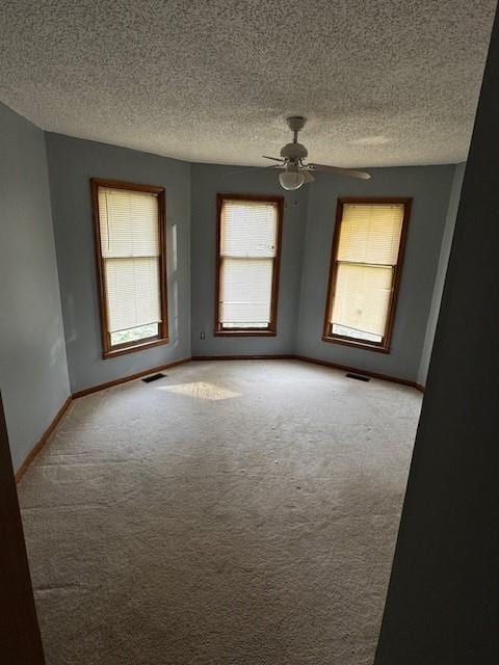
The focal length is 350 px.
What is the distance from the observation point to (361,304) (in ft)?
14.9

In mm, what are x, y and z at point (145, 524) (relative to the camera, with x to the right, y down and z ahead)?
(-636, 1167, 2154)

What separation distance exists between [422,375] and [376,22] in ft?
12.1

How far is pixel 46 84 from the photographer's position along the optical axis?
200cm

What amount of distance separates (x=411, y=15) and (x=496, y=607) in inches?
69.1

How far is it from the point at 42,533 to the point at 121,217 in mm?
2891

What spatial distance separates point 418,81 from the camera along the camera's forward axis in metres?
1.82

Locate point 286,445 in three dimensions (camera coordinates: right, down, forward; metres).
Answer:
(0.32, 0.97, 3.03)

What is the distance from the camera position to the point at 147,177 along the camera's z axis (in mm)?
3797

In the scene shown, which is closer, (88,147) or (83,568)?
(83,568)

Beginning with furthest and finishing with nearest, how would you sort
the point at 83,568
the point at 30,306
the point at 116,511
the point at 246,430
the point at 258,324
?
1. the point at 258,324
2. the point at 246,430
3. the point at 30,306
4. the point at 116,511
5. the point at 83,568

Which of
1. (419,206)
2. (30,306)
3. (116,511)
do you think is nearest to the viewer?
(116,511)

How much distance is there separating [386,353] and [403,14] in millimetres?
3695

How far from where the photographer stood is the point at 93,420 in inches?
129

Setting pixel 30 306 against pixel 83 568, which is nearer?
pixel 83 568

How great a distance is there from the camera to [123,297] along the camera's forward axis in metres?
3.90

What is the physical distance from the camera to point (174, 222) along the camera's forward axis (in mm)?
4188

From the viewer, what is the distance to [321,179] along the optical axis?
4.46 metres

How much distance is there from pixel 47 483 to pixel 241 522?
139 centimetres

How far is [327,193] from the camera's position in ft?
14.6

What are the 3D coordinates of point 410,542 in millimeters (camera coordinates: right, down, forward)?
(412, 540, 908)

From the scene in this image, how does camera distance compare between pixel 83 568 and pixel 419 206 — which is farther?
pixel 419 206

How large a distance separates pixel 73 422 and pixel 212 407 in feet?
4.25
